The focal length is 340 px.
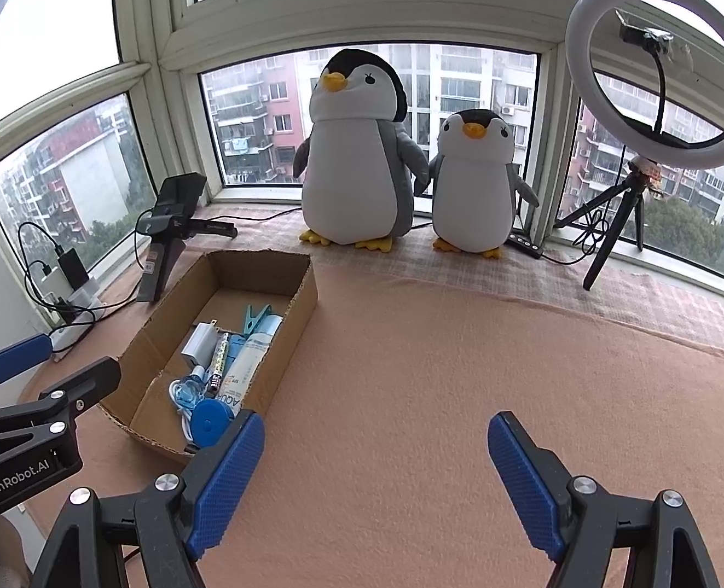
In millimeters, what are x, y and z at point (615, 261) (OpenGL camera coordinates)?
(437, 66, -463)

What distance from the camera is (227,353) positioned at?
357 millimetres

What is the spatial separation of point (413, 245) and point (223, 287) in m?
0.290

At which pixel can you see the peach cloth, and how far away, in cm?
(483, 382), 31.8 cm

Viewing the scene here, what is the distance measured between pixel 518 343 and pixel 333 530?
275mm

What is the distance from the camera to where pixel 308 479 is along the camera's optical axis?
25.6 cm

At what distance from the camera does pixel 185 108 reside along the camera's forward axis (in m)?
0.558

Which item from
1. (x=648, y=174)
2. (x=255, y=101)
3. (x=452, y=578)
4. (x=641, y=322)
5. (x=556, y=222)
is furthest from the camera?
(x=255, y=101)

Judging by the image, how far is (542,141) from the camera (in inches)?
16.20

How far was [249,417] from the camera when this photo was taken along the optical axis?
102 millimetres

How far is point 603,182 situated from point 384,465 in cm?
52.9

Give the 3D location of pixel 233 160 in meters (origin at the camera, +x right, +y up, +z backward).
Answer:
(-0.286, 0.301, -0.675)

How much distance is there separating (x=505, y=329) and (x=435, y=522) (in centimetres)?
23.2

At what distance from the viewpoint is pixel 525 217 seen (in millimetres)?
502

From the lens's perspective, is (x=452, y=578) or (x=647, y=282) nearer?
(x=452, y=578)

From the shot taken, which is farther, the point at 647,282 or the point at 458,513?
the point at 647,282

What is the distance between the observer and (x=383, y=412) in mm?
304

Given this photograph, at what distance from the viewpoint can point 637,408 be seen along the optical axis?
0.866 ft

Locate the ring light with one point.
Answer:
(664, 75)
